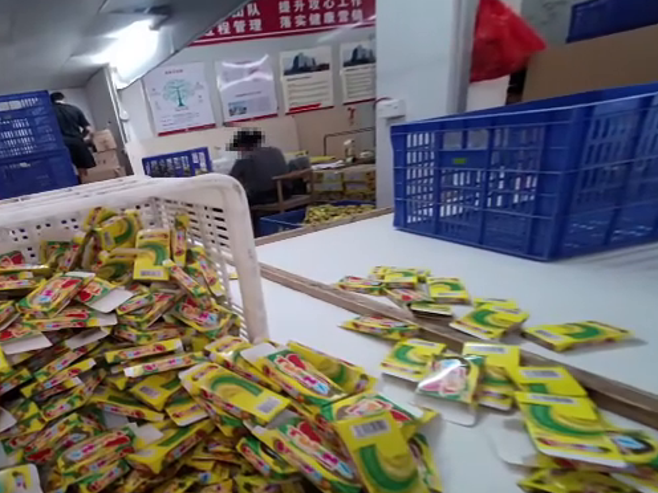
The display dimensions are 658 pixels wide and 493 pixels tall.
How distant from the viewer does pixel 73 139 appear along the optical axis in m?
3.873

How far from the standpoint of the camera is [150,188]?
438 millimetres

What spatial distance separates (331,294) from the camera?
959 millimetres

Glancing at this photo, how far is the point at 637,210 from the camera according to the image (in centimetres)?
134.4

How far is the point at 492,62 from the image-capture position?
1.970 m

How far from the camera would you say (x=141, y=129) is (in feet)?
15.618

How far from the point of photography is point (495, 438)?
58.9 centimetres

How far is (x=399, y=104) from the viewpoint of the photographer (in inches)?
82.26

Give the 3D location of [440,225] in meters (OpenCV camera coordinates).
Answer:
(0.284, -0.080, 1.466)

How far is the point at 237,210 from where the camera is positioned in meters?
0.519
